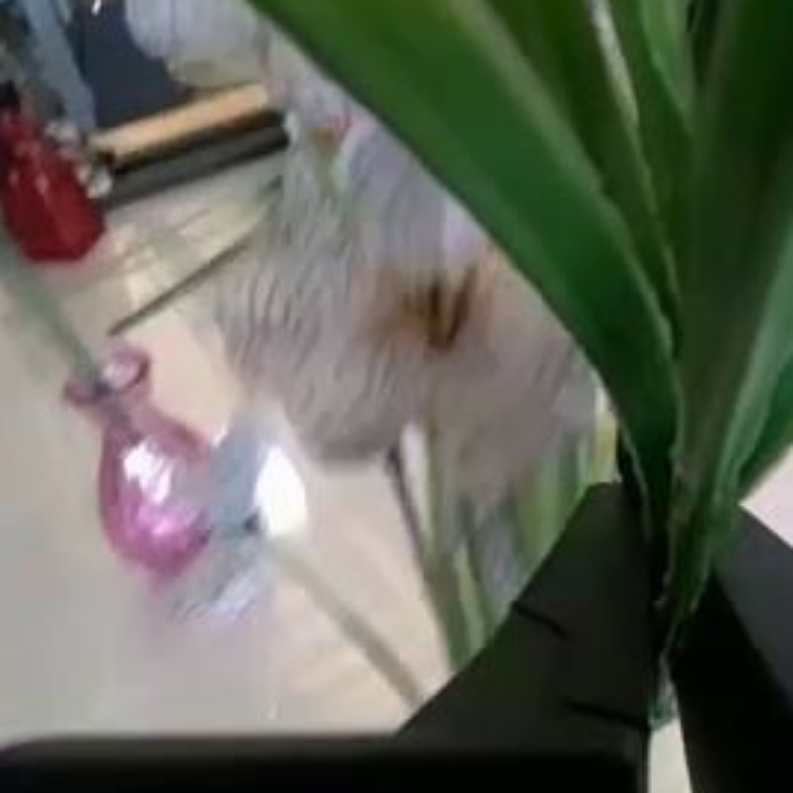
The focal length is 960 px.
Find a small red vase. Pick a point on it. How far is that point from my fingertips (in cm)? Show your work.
Where the fingertips would meet: at (631, 531), depth ≈ 10.9 cm
Small red vase: at (51, 214), depth ≈ 72.5 cm
Forward = object depth - fingertip depth = 72.5 - 10.9 = 61.6 cm
Right of the fingertips ≈ -38.1 cm
Down from the fingertips ≈ -13.6 cm
Distance = √(forward² + right² + down²) = √(61.6² + (-38.1)² + (-13.6)²) = 73.7 cm
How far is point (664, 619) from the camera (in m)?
0.086
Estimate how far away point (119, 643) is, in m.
0.430
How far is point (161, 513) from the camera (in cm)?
42.7
